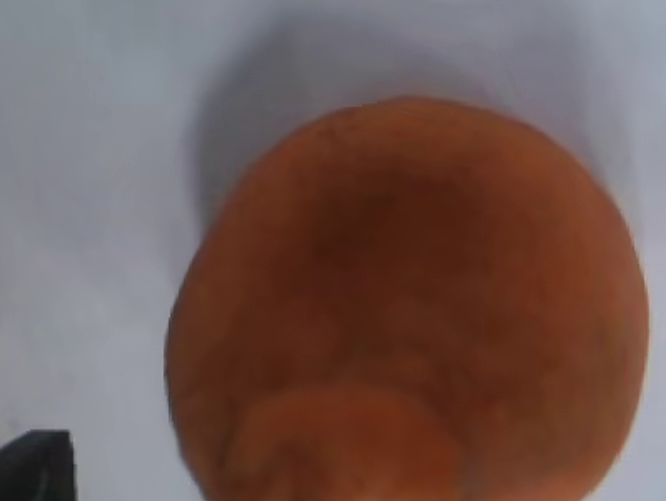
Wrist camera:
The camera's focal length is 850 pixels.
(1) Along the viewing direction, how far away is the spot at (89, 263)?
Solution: about 196 mm
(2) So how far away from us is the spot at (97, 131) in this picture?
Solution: about 186 mm
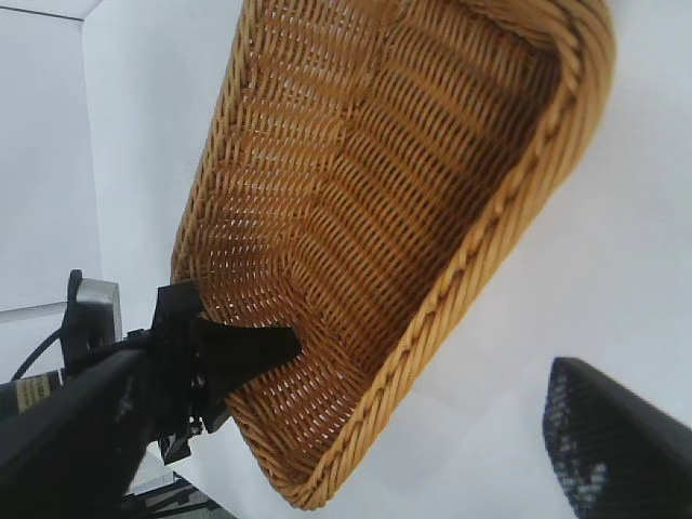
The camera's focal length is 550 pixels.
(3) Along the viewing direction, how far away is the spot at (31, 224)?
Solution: about 762 mm
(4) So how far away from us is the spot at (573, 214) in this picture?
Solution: about 260 mm
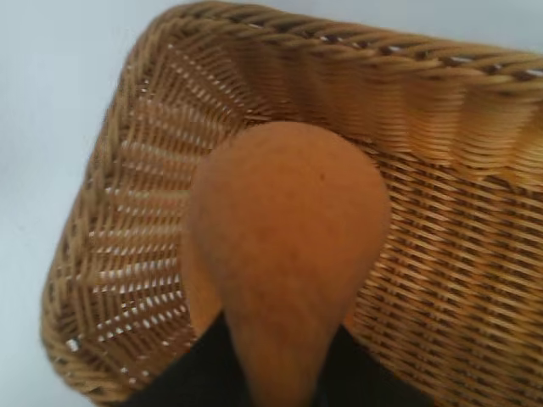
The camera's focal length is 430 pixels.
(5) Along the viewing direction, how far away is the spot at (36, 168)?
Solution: about 337 mm
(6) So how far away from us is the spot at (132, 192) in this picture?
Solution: about 231 mm
